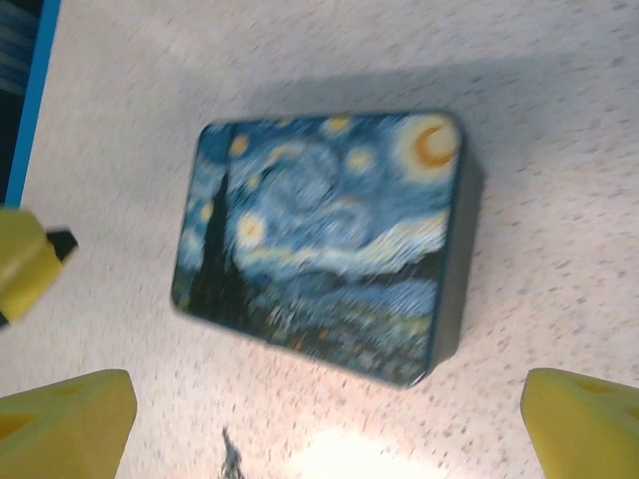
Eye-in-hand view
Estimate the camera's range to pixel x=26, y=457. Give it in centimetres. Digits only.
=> 6.3
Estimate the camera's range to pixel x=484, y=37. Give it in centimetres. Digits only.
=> 24.8
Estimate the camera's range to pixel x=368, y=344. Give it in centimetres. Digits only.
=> 18.4
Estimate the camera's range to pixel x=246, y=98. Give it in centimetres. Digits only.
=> 34.8
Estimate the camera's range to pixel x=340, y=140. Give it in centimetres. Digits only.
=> 20.4
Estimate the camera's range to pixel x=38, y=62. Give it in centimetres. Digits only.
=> 59.9
